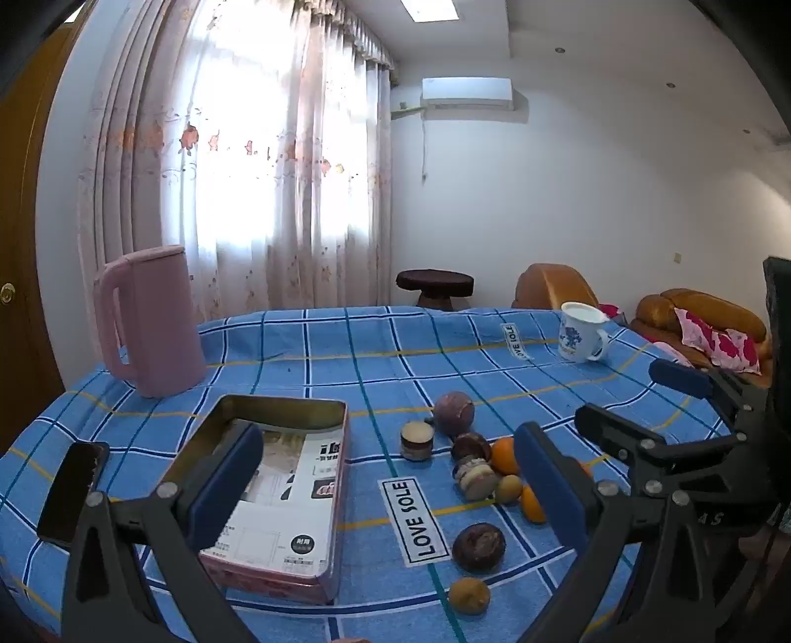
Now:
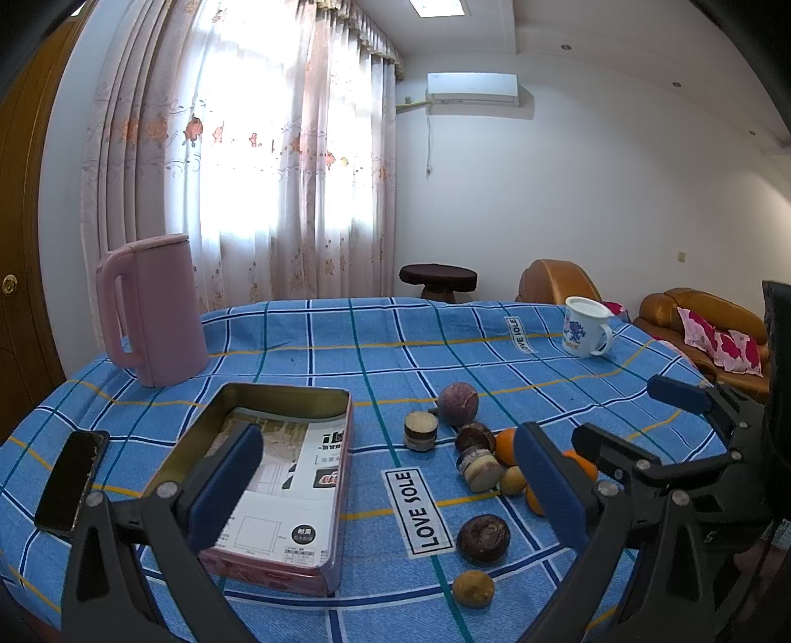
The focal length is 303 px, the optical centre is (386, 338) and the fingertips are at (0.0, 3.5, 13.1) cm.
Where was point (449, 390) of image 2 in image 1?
[444, 399]
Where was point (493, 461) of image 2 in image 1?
[488, 470]
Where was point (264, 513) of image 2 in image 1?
[264, 523]
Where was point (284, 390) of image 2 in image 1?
[281, 401]
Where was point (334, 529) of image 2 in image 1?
[332, 539]
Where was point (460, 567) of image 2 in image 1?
[456, 575]
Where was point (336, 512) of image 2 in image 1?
[334, 522]
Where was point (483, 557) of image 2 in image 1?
[479, 565]
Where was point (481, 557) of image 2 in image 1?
[476, 565]
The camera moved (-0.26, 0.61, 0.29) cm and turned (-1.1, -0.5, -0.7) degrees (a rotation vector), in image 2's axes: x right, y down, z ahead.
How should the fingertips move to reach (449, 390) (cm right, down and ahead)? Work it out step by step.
Same point in image 1: (444, 399)
Lens distortion: small
Corrected for the turn = (444, 399) rotated by (1.1, 0.5, 0.7) degrees = (446, 394)
Parallax in y = 394 - 390 = 4 px, too small to triangulate
Estimated depth ~ 32.0 cm
Right of the camera = (x - centre x) * depth / focal length = (449 - 386) * 32.0 / 303 = 6.7 cm
Down from the camera = (y - centre y) * depth / focal length = (390 - 338) * 32.0 / 303 = 5.5 cm
Offset = (right, down, depth) - fingertips = (6.7, 5.5, 32.0) - (0.0, 3.5, 13.1) = (6.7, 2.0, 18.9) cm
Between the fingers? no
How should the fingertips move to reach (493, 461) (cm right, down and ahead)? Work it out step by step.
Same point in image 1: (488, 470)
Lens distortion: too large to triangulate
Estimated depth ~ 23.6 cm
Right of the camera ~ 9.3 cm
Down from the camera ~ 10.7 cm
Offset = (right, down, depth) - fingertips = (9.3, 10.7, 23.6) - (0.0, 3.5, 13.1) = (9.3, 7.2, 10.5) cm
Between the fingers? no
